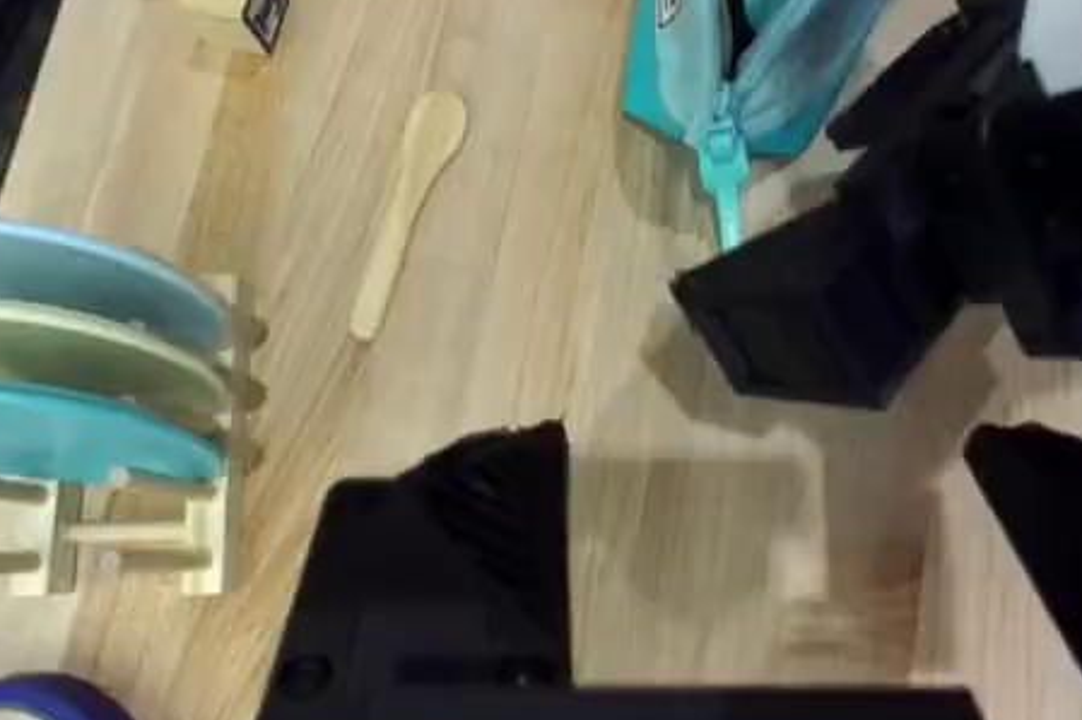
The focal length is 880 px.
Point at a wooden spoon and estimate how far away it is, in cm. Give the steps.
Location: (437, 121)
Opposite edges: (353, 334), (449, 95)
Apparent span = sqrt((449 - 353)**2 + (334 - 95)**2) = 258 px
Physical span ~ 10.9 cm
Depth = focal length * physical span / apparent span = 880 * 10.9 / 258 = 37.2 cm
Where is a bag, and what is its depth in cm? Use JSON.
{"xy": [741, 109], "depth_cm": 31.6}
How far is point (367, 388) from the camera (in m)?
0.355
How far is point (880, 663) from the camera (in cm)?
32.1
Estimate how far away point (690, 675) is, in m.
0.326
